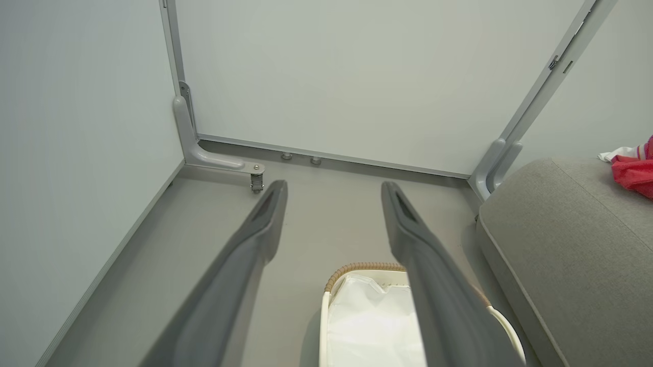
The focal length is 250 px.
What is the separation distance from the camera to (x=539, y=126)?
0.762 metres

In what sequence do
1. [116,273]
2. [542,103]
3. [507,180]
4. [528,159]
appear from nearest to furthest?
[116,273] → [507,180] → [542,103] → [528,159]

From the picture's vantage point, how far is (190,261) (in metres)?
0.554

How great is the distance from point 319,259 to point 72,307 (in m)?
0.459

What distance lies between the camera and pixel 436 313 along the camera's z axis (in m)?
0.062

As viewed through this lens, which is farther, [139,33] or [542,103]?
[542,103]

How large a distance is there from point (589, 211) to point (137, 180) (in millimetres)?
863

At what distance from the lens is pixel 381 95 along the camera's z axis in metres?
0.708

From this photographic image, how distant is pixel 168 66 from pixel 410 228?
66.6 centimetres

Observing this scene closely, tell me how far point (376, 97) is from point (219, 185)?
540 millimetres

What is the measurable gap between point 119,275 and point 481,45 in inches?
40.11

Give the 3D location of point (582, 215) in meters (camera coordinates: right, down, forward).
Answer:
(0.465, 0.040, 0.426)

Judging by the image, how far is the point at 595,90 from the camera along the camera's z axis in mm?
681

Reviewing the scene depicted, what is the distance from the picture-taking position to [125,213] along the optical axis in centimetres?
45.7

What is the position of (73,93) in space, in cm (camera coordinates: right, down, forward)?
(-34.6, -13.8, 31.3)

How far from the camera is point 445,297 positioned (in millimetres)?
64

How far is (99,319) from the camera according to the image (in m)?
0.431

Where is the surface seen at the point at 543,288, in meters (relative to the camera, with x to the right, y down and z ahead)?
(0.421, 0.184, 0.461)

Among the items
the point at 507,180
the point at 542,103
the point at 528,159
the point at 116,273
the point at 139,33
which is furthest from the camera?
the point at 528,159

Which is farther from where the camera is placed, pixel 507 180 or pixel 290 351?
pixel 507 180

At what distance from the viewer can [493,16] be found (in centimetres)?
57.8

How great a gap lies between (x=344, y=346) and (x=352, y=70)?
25.76 inches

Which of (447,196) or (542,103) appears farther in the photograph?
(447,196)
